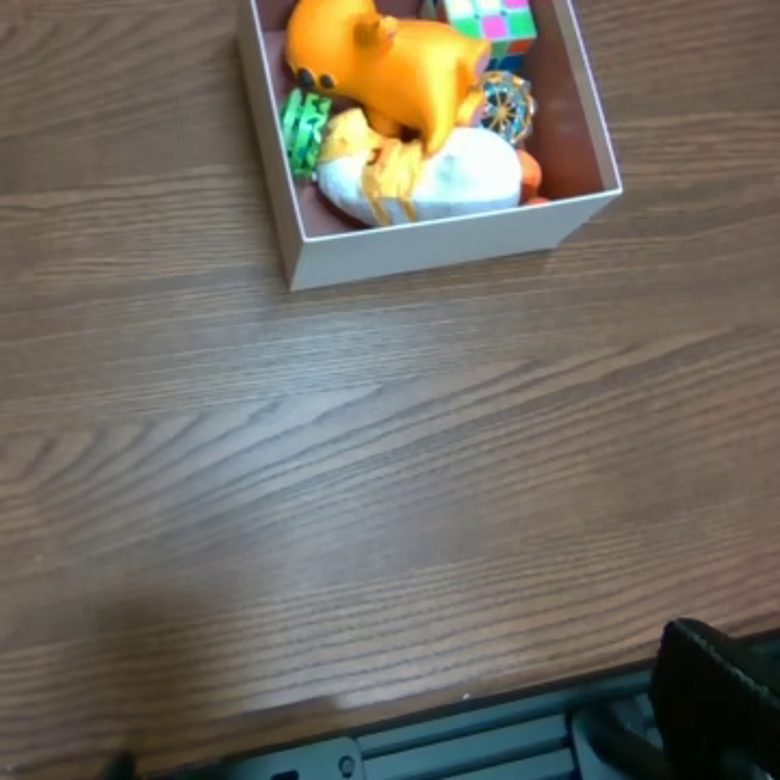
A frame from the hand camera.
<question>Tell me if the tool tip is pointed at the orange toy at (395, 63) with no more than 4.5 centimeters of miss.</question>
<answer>no</answer>
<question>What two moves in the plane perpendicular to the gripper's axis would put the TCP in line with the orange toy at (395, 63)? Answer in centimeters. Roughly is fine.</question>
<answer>5 centimeters to the right, 6 centimeters up</answer>
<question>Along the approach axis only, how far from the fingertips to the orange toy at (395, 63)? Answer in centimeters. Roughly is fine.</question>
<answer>39 centimeters</answer>
